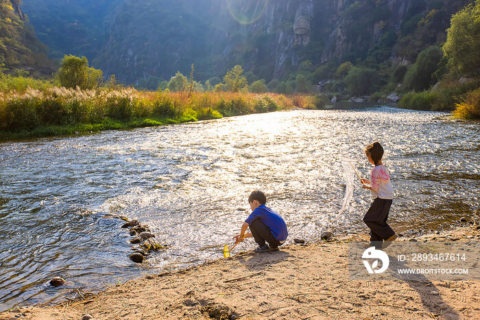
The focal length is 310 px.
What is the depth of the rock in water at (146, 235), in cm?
613.7
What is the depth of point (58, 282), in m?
4.582
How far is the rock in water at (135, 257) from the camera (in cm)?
530.9
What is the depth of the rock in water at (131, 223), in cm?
667.2
